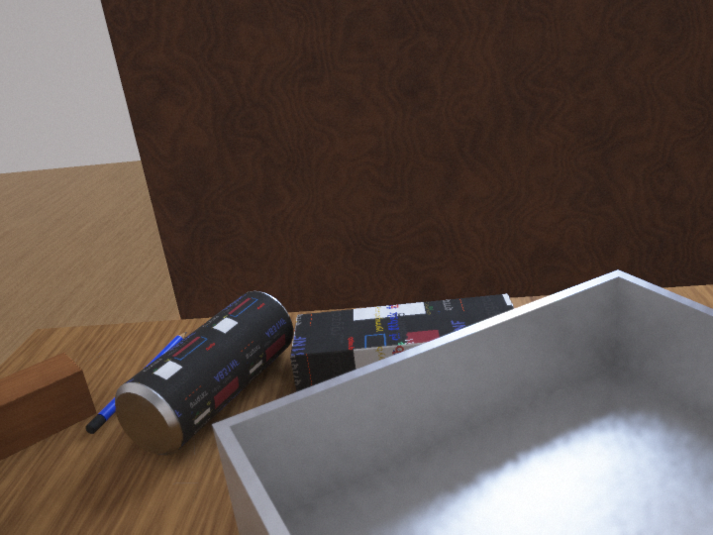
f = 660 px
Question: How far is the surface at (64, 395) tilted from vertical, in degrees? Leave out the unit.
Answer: 0

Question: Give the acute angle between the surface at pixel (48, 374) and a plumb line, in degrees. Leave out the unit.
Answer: 90

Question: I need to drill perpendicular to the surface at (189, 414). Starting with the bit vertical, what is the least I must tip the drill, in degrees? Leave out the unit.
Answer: 83

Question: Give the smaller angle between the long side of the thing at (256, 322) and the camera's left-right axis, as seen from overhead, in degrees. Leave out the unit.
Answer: 62

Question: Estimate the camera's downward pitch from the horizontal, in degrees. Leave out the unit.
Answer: 24

